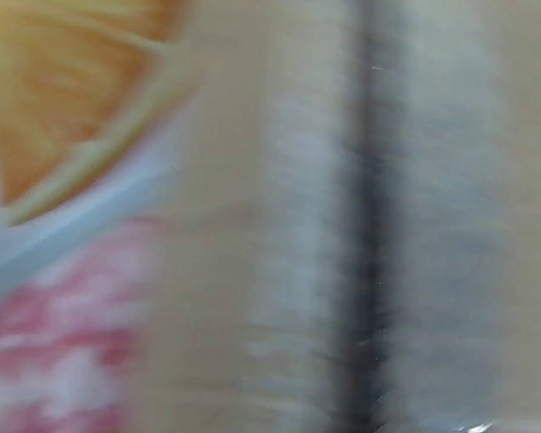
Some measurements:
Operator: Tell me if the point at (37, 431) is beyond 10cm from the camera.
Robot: yes
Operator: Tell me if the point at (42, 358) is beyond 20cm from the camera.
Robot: yes
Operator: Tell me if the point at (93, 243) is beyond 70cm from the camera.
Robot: no
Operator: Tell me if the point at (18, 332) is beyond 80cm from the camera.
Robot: no
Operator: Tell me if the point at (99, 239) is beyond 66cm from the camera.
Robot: no
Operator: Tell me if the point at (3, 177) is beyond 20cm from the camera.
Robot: yes
